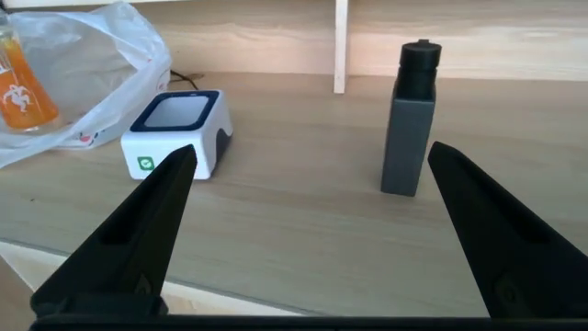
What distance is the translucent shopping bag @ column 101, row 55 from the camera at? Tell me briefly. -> From the lens, the translucent shopping bag @ column 101, row 55 is about 22.4 inches away.
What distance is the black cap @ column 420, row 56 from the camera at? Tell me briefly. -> From the lens, the black cap @ column 420, row 56 is about 9.3 inches away.
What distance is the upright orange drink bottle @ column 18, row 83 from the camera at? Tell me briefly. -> From the lens, the upright orange drink bottle @ column 18, row 83 is about 17.1 inches away.
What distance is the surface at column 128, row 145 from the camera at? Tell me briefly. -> From the lens, the surface at column 128, row 145 is about 12.8 inches away.
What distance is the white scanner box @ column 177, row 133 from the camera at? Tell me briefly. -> From the lens, the white scanner box @ column 177, row 133 is about 12.5 inches away.
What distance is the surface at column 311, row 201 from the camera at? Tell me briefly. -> From the lens, the surface at column 311, row 201 is about 12.1 inches away.
